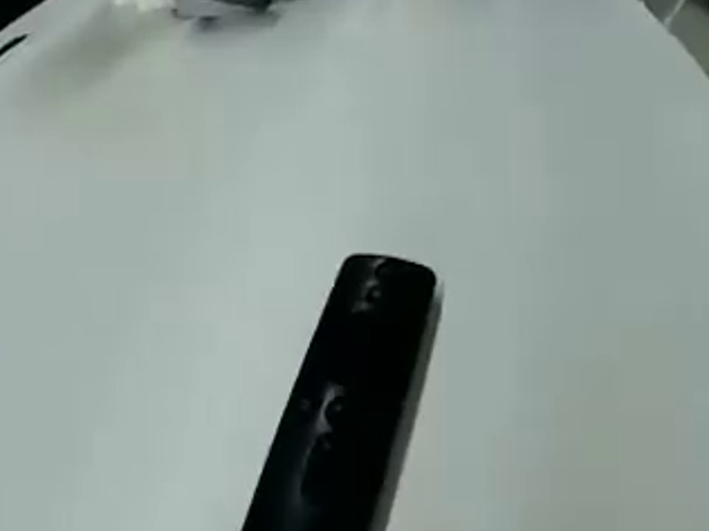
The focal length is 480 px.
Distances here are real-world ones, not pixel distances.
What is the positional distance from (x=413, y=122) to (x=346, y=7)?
0.222m

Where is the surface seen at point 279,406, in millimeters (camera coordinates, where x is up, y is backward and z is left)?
(-50, -163, 27)

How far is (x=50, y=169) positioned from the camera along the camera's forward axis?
11.07 inches

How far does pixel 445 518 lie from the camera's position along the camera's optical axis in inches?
5.27

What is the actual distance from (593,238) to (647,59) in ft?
0.971

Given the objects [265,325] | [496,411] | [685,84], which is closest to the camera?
[496,411]

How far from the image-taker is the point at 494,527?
5.14 inches

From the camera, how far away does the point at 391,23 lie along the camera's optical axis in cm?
38.0

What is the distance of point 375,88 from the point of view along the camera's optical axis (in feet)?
0.982

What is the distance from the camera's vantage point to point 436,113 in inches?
10.93

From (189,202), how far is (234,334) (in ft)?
0.296

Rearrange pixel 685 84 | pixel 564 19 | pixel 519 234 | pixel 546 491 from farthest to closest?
1. pixel 564 19
2. pixel 685 84
3. pixel 519 234
4. pixel 546 491

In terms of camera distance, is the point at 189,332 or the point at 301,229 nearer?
the point at 189,332

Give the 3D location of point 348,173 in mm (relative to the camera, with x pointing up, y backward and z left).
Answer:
(48, -242, 3)

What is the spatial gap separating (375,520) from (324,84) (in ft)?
0.887

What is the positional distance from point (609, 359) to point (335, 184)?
5.94 inches

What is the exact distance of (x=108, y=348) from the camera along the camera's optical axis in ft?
0.600

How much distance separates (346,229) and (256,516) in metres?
0.131

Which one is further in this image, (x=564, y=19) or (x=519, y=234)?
(x=564, y=19)

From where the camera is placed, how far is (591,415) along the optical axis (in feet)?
0.503

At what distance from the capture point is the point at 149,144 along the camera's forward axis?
0.279 metres

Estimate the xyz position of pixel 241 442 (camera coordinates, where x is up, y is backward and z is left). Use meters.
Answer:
(-0.061, -0.154, 0.040)

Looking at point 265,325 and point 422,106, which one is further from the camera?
point 422,106
